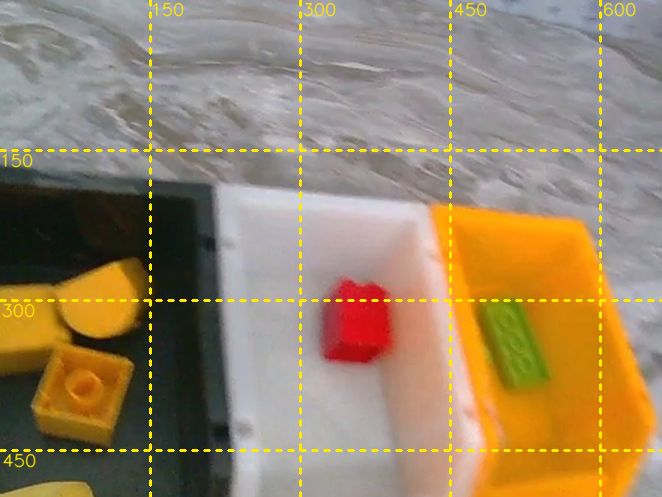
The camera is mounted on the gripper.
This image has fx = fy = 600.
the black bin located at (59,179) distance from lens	27.7 centimetres
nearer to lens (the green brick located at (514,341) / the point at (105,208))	The point at (105,208)
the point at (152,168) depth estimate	39.0 centimetres
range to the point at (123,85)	41.5 centimetres
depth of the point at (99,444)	29.3 centimetres
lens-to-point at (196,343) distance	27.5 centimetres
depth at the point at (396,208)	33.6 centimetres
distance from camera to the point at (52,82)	39.8 centimetres
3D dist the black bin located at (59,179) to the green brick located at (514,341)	28.9 centimetres
